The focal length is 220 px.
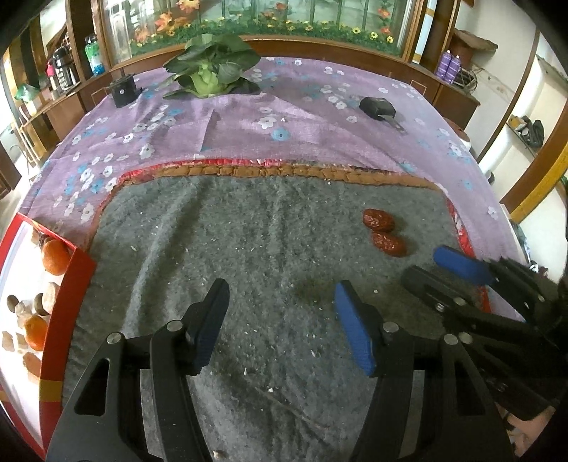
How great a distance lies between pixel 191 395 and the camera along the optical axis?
10.7 centimetres

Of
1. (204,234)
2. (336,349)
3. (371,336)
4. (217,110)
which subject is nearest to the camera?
(371,336)

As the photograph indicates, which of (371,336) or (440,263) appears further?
(440,263)

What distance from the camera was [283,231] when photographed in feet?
0.576

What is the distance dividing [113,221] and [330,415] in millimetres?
245

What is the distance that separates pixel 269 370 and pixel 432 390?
10.1 centimetres

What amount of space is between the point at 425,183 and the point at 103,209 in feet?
1.164

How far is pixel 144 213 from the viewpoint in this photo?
0.175m

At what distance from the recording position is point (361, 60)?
899mm

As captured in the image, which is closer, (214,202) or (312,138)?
(214,202)

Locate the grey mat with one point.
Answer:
(249, 249)

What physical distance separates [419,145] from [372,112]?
0.298ft

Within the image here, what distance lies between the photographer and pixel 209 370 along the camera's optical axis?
0.117 m

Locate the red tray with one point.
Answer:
[80, 274]

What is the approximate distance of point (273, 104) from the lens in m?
0.283

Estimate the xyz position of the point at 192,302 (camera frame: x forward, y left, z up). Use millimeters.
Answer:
(141, 63, -50)

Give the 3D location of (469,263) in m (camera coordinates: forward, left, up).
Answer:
(0.121, -0.144, -0.024)

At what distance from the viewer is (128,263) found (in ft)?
0.492

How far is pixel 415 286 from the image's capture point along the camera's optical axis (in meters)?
0.121
